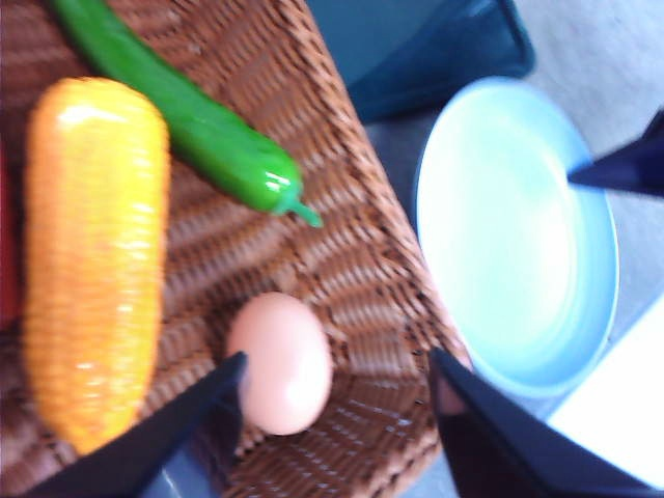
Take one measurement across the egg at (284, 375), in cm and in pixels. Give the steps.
Actual span ≈ 6.0 cm
Edges: (264, 294), (298, 431)
Apparent span = √((298 - 264)² + (431 - 294)²) = 141 px
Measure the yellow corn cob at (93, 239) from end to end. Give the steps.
Actual span ≈ 13.3 cm
Edges: (80, 452), (103, 78)
Apparent span = √((103 - 80)² + (452 - 78)²) = 375 px
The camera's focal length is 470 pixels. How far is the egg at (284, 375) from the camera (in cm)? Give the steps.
Depth = focal length × actual span / apparent span = 470 × 6.0 / 141 = 20.0 cm
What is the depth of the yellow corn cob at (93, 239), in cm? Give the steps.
Depth = focal length × actual span / apparent span = 470 × 13.3 / 375 = 16.7 cm
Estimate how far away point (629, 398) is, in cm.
37.8
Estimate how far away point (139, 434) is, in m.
0.08
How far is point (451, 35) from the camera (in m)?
0.36
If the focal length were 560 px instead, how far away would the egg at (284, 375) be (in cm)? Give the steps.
Depth = focal length × actual span / apparent span = 560 × 6.0 / 141 = 23.8 cm
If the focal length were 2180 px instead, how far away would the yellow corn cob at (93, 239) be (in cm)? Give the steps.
Depth = focal length × actual span / apparent span = 2180 × 13.3 / 375 = 77.3 cm
